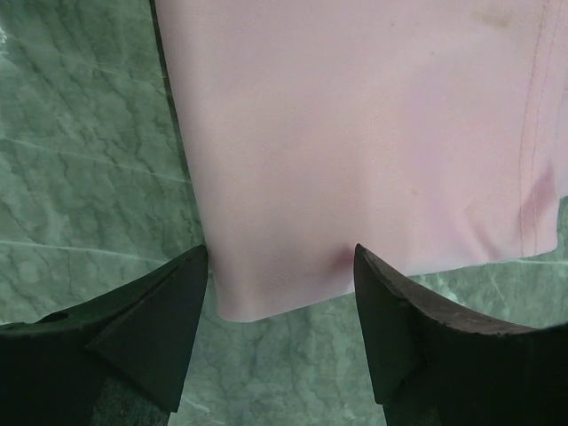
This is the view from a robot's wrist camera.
The range from the camera to the surface at (398, 171) is 175 mm.
Taking depth into account, the surface at (197, 246) and the surface at (398, 171) are 103 mm apart.
In this photo, of the surface at (493, 22) and the surface at (110, 82), the one closer to the camera is the surface at (110, 82).
Seen from the camera, the surface at (197, 246) lies at a depth of 148 mm.
The camera sees the surface at (472, 30) at a depth of 168 mm.
